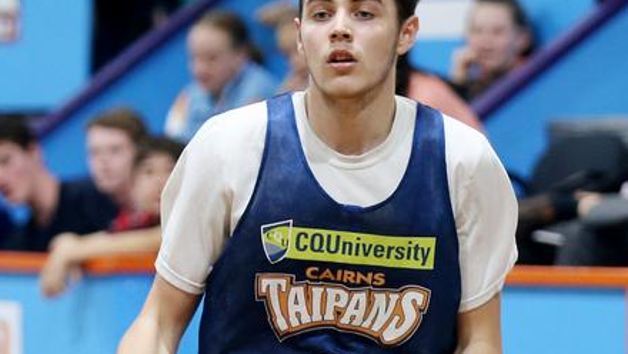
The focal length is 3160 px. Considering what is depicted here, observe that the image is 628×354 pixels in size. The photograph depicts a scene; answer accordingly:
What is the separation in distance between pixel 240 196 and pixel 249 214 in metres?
0.04

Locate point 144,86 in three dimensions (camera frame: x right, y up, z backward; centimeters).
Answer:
(-92, 50, -1727)

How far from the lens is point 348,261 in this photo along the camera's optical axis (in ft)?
21.4

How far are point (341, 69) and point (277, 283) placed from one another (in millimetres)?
532

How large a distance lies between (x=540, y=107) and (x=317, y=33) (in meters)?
7.33

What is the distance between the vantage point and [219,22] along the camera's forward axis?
1428 centimetres

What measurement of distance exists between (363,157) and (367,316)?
13.0 inches

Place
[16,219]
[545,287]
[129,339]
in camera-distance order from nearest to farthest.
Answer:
[129,339], [545,287], [16,219]

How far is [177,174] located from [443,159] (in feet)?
1.82

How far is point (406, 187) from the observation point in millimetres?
6519

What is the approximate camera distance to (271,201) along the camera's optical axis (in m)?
6.51

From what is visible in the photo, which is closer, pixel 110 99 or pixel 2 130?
pixel 2 130

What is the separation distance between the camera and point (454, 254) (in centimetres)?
657

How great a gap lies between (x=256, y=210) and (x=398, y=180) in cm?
30

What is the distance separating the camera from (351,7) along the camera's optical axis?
20.6 ft

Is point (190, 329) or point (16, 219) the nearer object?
point (190, 329)

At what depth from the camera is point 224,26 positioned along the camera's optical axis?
47.0ft

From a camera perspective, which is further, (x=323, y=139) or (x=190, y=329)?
(x=190, y=329)

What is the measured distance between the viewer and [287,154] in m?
6.55

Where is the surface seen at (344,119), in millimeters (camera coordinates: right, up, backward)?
(63, 119, -6508)

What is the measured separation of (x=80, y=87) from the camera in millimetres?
17740

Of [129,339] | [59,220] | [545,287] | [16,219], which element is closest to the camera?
[129,339]

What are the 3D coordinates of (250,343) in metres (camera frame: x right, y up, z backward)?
(-0.13, -0.35, -6.68)
